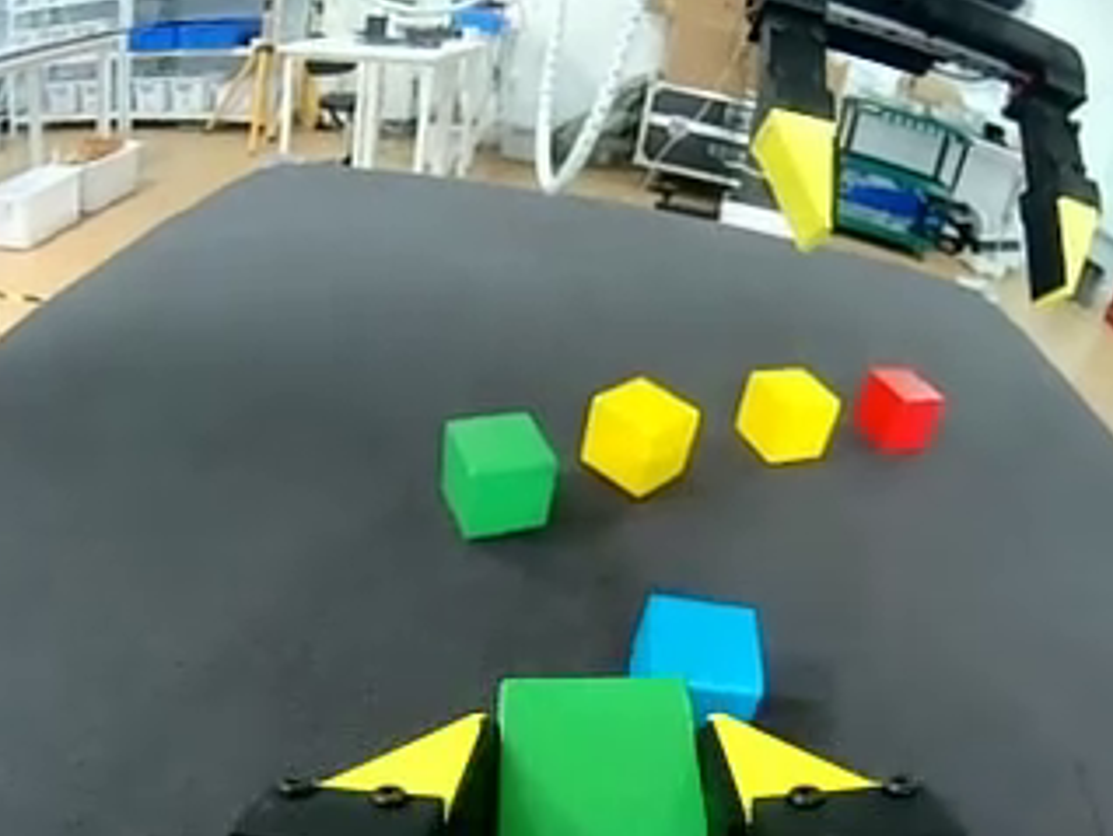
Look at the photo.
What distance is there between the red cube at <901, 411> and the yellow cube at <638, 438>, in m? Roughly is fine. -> That's roughly 0.14 m.
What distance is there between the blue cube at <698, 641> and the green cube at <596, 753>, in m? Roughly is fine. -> That's roughly 0.09 m.
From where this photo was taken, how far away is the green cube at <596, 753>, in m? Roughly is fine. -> I'd say 0.10 m.
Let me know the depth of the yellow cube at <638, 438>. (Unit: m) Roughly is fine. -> Somewhere near 0.28 m.
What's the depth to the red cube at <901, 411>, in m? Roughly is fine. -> It's roughly 0.34 m from the lens.
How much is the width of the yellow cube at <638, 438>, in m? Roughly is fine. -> 0.04 m
